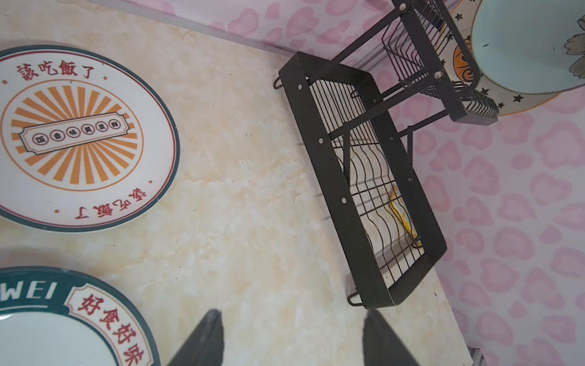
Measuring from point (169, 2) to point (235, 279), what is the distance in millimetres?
387

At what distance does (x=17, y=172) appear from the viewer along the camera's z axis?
0.772 ft

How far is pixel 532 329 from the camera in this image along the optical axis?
2.080ft

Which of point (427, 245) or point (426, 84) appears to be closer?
point (426, 84)

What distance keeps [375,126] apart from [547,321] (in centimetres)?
52.6

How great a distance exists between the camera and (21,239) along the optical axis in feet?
0.75

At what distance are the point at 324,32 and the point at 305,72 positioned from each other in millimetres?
166

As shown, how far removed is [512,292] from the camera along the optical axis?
64.8cm

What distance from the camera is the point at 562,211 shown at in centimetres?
57.4

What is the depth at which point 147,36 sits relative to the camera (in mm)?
369

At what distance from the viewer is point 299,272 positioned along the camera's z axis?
409 millimetres

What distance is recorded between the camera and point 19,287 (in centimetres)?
20.8

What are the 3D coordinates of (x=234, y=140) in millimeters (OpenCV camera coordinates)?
(-84, -58, 409)

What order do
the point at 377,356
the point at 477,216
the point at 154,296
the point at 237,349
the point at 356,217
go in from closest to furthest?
the point at 377,356
the point at 154,296
the point at 237,349
the point at 356,217
the point at 477,216

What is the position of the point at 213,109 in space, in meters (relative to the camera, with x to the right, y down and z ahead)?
(-0.115, -0.099, 0.401)

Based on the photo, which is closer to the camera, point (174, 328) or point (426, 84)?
point (174, 328)

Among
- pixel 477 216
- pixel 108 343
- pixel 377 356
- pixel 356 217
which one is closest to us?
pixel 377 356

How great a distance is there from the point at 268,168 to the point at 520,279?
61.4 centimetres

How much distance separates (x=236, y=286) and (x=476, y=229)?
607 millimetres

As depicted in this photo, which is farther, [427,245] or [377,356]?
[427,245]

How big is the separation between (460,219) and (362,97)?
0.37 m

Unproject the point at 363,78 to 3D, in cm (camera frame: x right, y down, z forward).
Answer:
(17.0, -23.4, 66.2)

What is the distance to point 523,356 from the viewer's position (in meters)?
0.65
